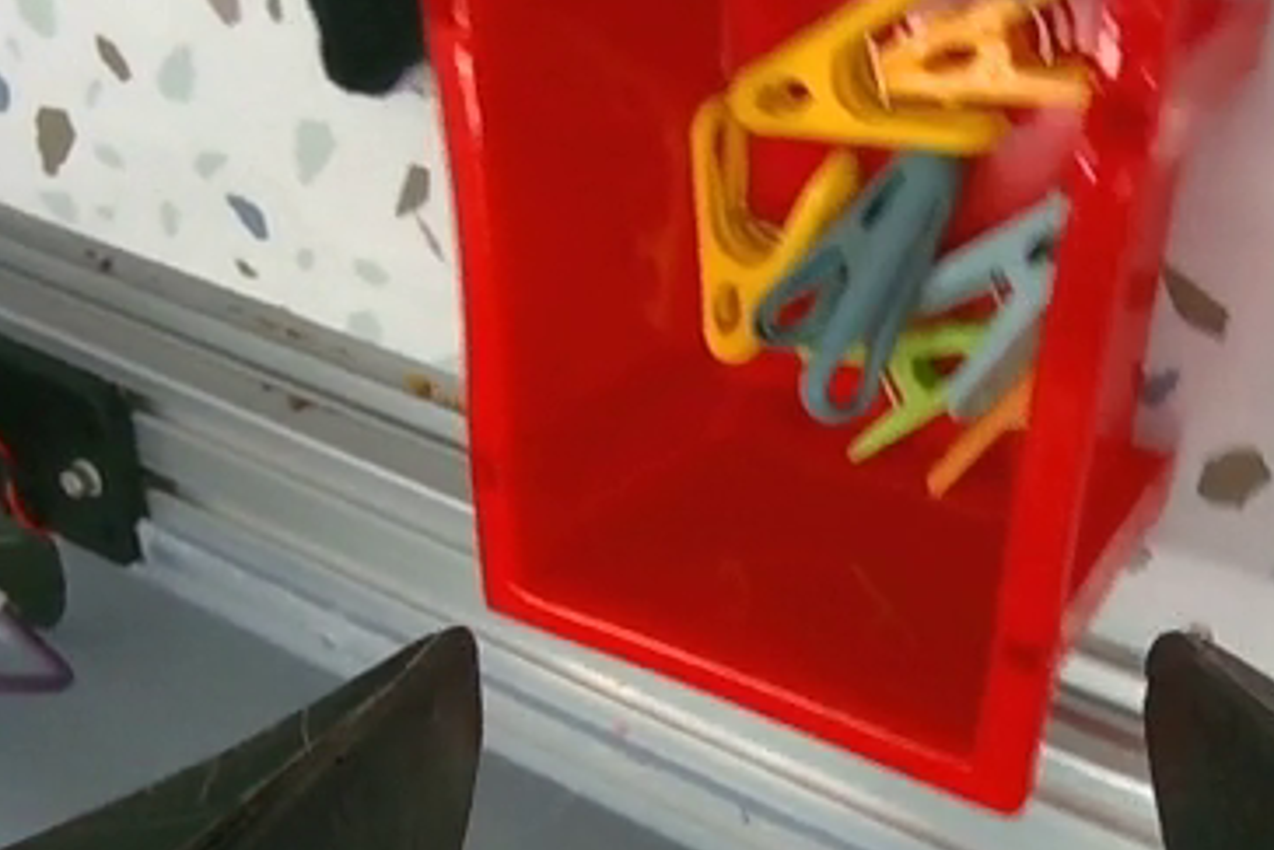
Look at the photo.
If someone blew on the yellow peg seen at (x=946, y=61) from the side facing away from the middle of the photo, which way would it drift in the image, right or left? left
If each object's y is its pixel distance from the top edge of the image, which is nearer zero, the teal clip seen at (x=845, y=299) or the yellow peg? the yellow peg
